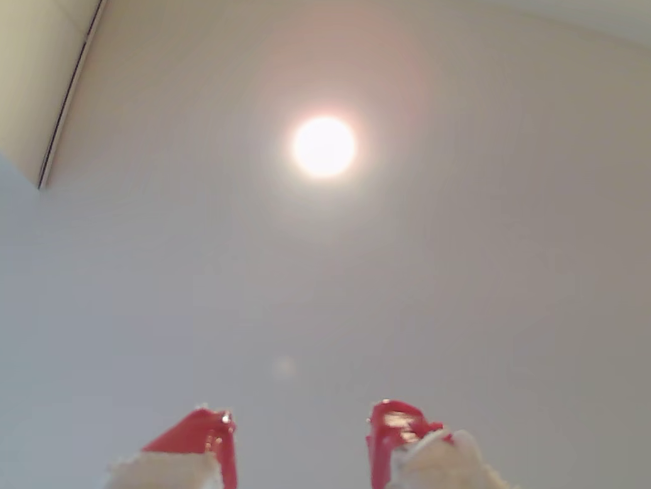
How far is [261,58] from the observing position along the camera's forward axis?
0.899 metres

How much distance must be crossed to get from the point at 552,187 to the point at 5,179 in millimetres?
637

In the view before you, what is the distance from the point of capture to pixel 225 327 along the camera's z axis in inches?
32.95

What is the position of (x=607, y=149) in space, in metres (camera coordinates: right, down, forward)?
(0.341, -0.117, 0.877)

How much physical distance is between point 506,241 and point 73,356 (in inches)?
19.85

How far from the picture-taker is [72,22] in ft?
2.760

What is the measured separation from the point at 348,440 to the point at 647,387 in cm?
35.4

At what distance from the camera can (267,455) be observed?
2.650ft

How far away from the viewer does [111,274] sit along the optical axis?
850 mm

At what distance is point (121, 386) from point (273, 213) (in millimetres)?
256

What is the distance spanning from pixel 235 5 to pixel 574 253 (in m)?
0.502

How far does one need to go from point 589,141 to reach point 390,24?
0.913 ft

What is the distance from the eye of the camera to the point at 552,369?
824 millimetres

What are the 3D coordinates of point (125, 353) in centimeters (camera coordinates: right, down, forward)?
(-22.1, 12.0, 83.2)

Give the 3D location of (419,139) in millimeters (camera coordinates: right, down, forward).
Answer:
(107, -120, 878)

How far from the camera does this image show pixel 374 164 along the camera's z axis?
2.862 feet

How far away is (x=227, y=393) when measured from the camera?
82.2cm

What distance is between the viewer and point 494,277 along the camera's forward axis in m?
0.847
